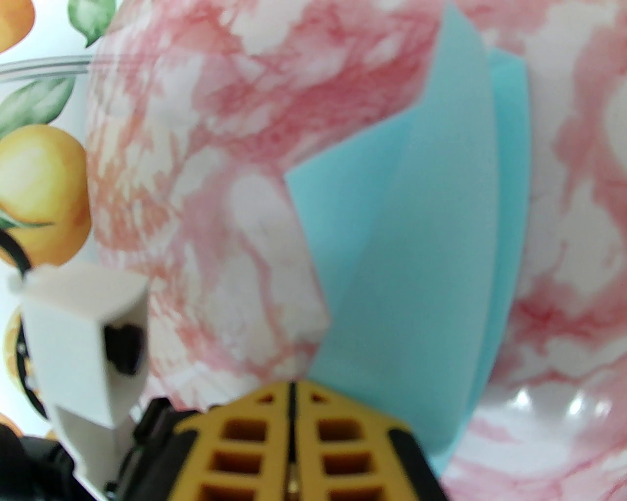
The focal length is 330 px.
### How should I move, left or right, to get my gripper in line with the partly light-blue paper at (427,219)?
right

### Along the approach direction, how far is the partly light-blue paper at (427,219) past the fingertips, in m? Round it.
0.01m

